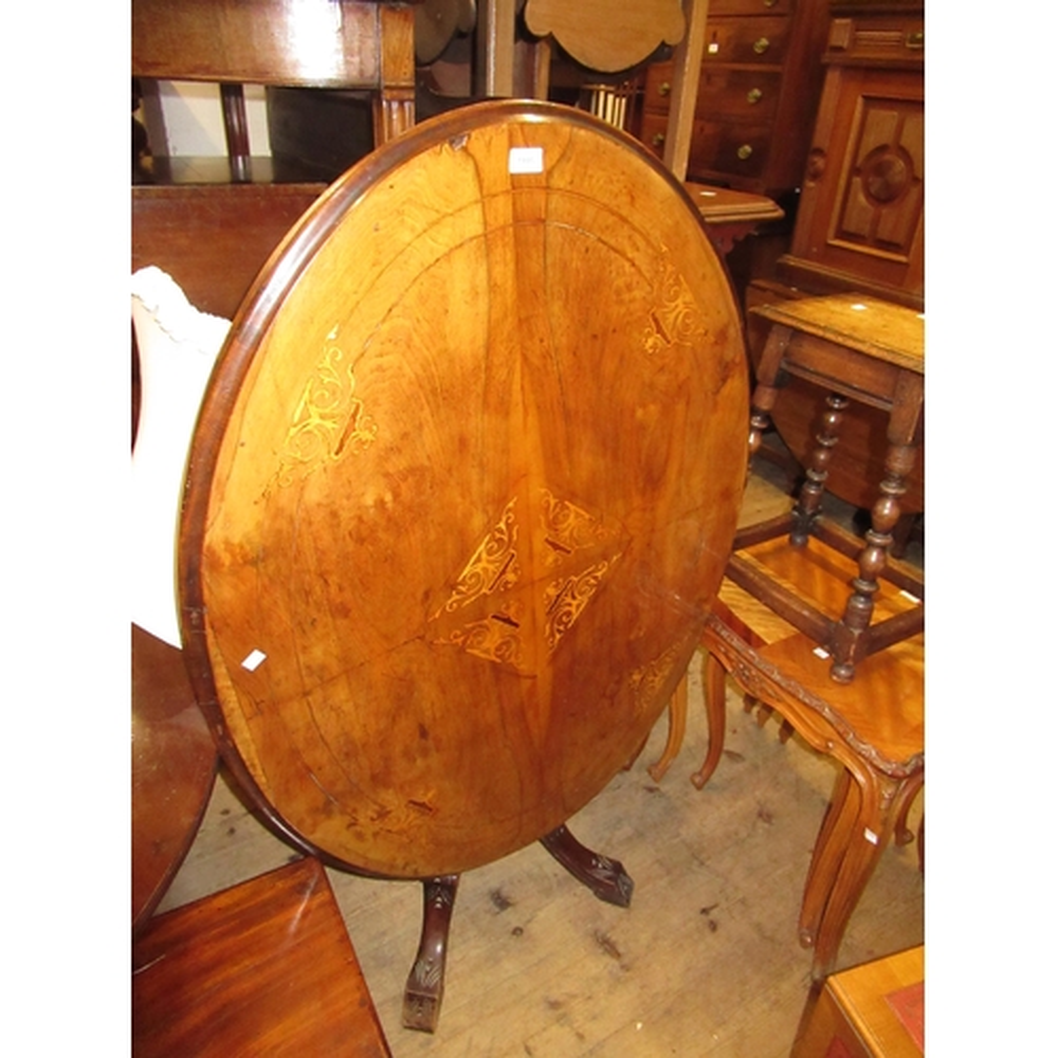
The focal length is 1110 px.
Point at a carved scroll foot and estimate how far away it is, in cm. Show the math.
Position in the image: (430, 955)
Endpoints: (420, 1031), (445, 874)
Apparent size = √((445 − 420)² + (1031 − 874)²) = 159 px
Physical size ≈ 23.8 cm
Depth = focal length × physical size / apparent size = 1110 × 23.8 / 159 = 166.2 cm
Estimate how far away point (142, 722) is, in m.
1.430
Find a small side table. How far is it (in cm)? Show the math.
Position in the image: (864, 375)
Endpoints: (843, 295), (843, 680)
Apparent size = 680 − 295 = 385 px
Physical size ≈ 56.0 cm
Depth = focal length × physical size / apparent size = 1110 × 56.0 / 385 = 161.5 cm
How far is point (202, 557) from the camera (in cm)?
110.4
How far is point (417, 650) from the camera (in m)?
1.307
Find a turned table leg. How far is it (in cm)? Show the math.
Position in the image: (879, 527)
Endpoints: (841, 682), (919, 375)
Apparent size = √((919 − 841)² + (682 − 375)²) = 317 px
Physical size ≈ 44.5 cm
Depth = focal length × physical size / apparent size = 1110 × 44.5 / 317 = 155.8 cm
